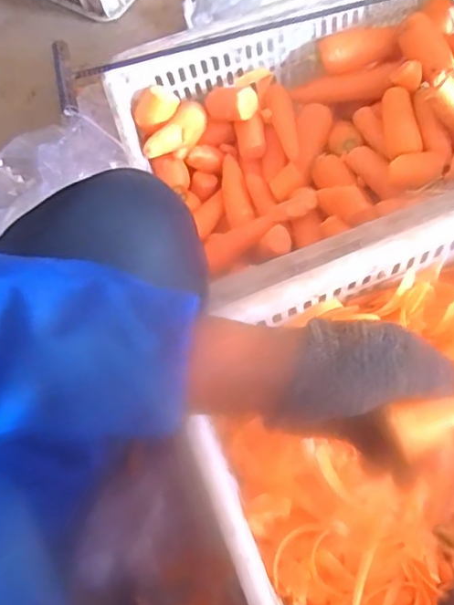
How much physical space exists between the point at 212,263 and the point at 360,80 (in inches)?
13.82

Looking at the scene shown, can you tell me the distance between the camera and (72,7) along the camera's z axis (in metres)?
1.143

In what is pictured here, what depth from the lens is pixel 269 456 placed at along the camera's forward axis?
566mm

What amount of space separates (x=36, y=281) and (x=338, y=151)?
21.76 inches

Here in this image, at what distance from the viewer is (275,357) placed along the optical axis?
0.335 m

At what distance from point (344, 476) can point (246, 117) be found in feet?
1.715

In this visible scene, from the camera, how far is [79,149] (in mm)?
673

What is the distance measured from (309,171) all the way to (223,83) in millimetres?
177

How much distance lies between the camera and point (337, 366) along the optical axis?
322 mm

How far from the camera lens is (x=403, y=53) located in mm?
784

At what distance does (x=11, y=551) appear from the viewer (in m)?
0.302

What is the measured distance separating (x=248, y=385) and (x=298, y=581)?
282mm

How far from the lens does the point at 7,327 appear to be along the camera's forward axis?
334 mm

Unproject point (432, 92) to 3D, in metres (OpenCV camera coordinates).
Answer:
(0.265, -0.269, 0.680)

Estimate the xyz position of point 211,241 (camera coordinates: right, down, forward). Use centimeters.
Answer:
(-1.5, -8.4, 76.6)

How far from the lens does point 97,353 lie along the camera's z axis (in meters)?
0.337

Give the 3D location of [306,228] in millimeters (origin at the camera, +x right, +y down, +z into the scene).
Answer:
(109, -98, 729)
